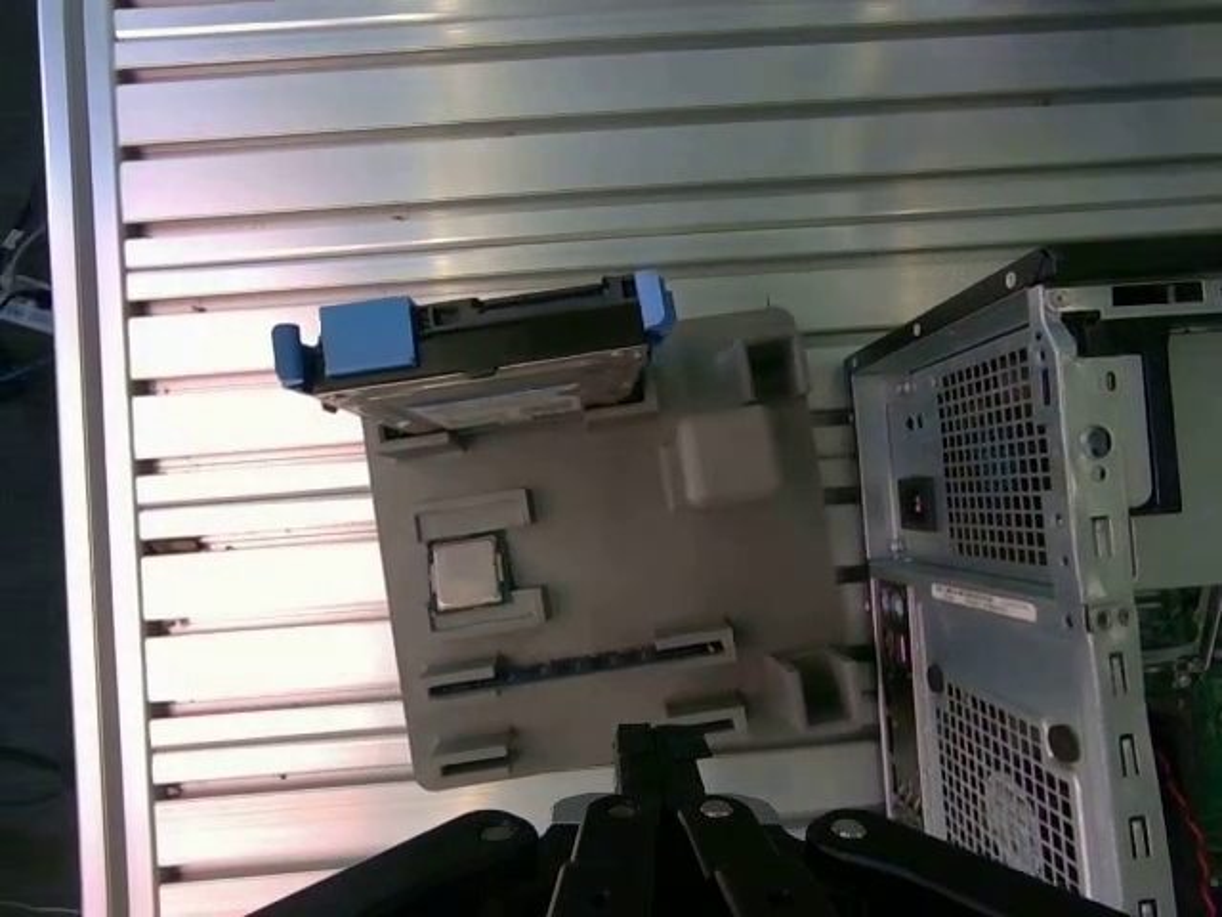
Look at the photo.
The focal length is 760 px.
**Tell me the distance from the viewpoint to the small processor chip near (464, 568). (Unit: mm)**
Around 358 mm

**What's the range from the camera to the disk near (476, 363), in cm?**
Around 22.3 cm

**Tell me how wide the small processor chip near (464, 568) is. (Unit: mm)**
Around 35 mm

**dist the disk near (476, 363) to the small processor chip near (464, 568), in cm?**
Around 15.9 cm

